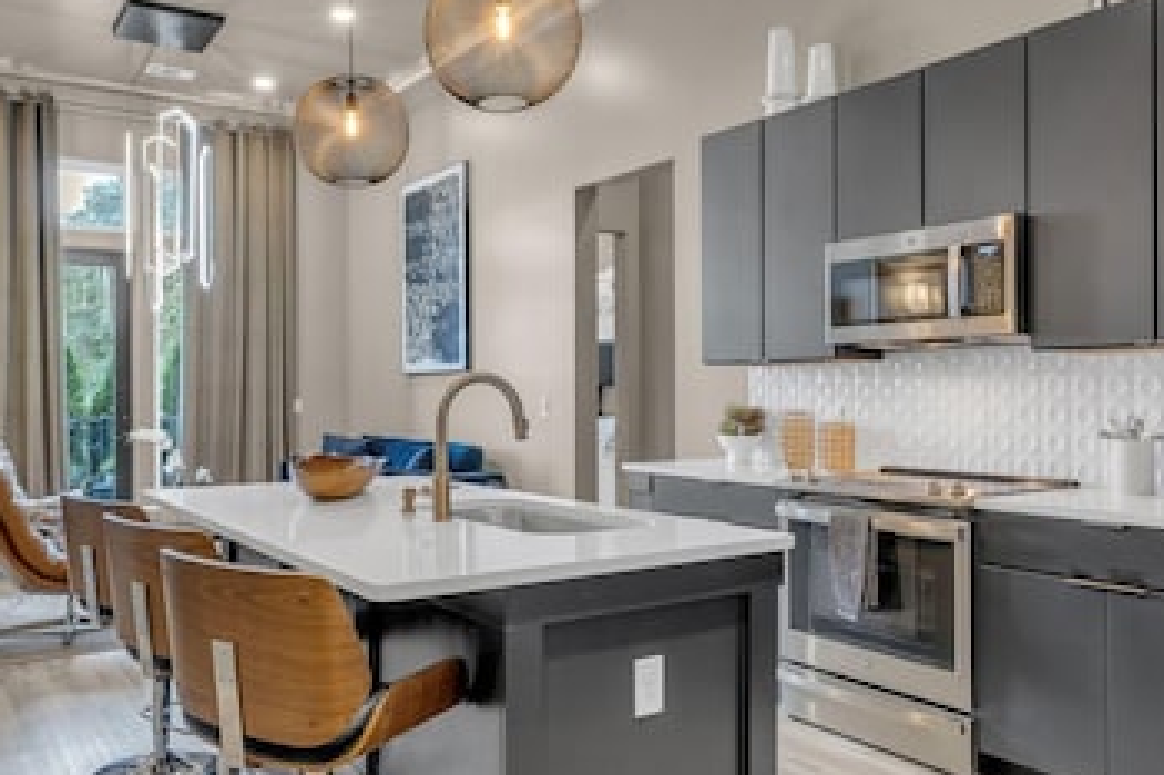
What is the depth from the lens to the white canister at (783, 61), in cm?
430.7
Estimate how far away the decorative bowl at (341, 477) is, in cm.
323.6
